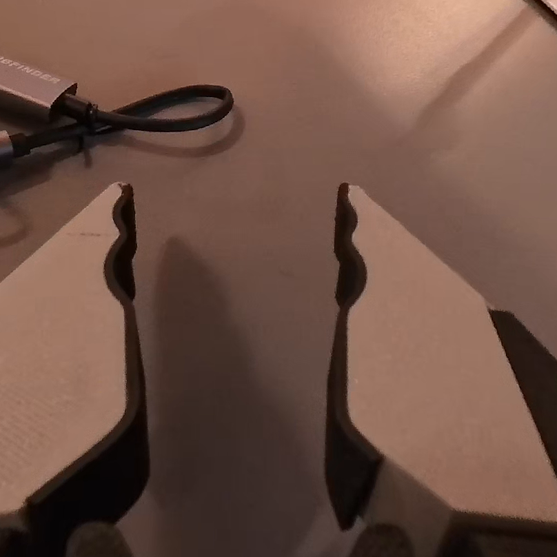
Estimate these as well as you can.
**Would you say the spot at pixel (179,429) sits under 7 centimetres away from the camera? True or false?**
False

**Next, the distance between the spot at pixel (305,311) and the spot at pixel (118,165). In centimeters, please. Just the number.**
7.8

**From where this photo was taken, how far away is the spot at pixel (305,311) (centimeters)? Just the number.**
18.2

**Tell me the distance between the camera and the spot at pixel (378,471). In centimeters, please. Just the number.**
7.1

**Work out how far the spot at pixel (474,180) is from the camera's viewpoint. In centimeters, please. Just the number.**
22.5

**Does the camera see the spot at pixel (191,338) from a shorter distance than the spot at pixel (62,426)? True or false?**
False

